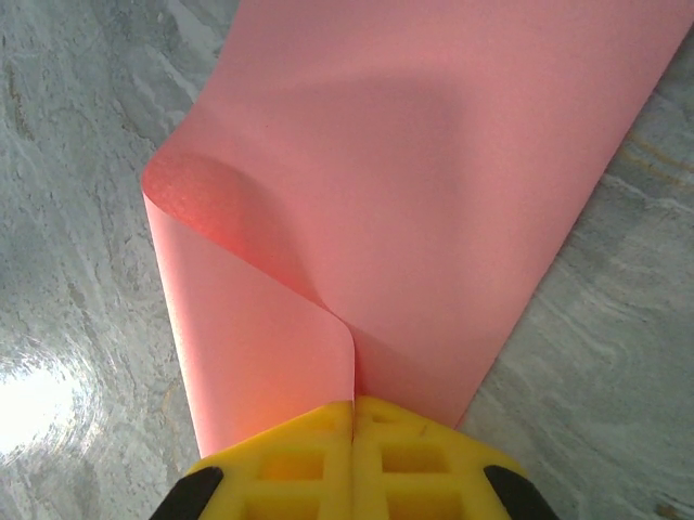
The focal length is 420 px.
estimated 3D distance, the point at (283, 245) to the point at (80, 374) - 9.5 cm
estimated depth of the point at (478, 289) - 8.4 cm
3D dist the point at (600, 74) to the point at (440, 219) - 3.8 cm
